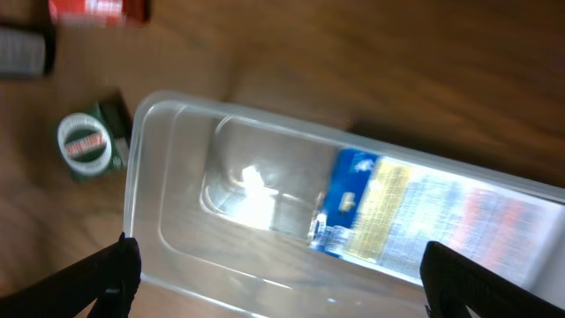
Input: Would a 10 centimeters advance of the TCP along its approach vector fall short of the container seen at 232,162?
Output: Yep
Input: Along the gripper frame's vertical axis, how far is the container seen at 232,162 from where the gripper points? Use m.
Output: Move the gripper 0.047 meters down.
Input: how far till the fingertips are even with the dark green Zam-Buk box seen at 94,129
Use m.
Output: About 0.175 meters, forward only.
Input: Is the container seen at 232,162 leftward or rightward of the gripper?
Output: That's left.
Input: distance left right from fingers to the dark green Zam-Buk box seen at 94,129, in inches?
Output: My estimate is 6.7 inches left.
